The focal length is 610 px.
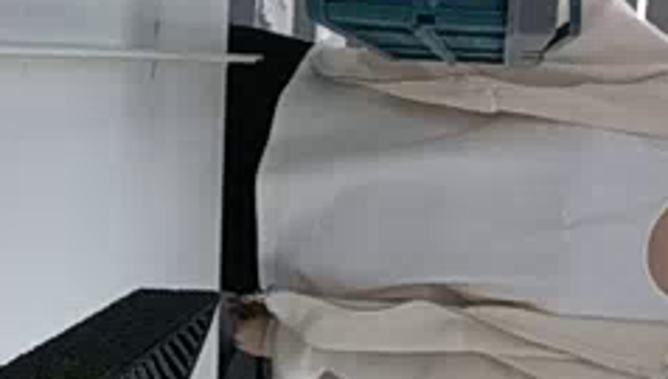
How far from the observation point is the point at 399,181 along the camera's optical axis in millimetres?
740

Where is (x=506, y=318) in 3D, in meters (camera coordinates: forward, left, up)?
(0.741, -0.213, -0.160)

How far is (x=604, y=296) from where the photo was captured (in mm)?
736

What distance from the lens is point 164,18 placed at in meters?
0.618

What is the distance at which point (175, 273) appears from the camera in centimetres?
67.3

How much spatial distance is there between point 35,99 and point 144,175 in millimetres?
149

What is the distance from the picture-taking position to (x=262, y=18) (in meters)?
2.562

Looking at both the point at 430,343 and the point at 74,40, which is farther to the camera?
the point at 430,343

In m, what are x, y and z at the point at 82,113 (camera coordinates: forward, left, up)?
(0.515, 0.195, 0.061)

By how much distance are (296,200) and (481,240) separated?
23.3 centimetres

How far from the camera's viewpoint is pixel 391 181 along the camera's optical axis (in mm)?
742

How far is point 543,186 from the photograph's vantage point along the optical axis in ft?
2.342

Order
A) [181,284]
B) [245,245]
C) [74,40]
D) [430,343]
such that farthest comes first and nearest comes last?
1. [245,245]
2. [430,343]
3. [181,284]
4. [74,40]

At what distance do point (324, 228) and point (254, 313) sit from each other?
0.221 m

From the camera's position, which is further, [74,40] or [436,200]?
[436,200]

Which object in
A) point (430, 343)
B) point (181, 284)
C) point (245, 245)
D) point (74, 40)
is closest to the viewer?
point (74, 40)

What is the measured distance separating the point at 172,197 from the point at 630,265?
21.48 inches

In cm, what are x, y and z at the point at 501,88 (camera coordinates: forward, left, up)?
(69.3, -19.6, 11.9)

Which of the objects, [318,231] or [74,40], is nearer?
[74,40]

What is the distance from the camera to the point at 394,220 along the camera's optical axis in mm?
754

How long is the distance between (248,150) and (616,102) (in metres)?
0.474

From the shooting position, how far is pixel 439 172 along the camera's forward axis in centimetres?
72.8

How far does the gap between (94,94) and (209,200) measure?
22.2 centimetres
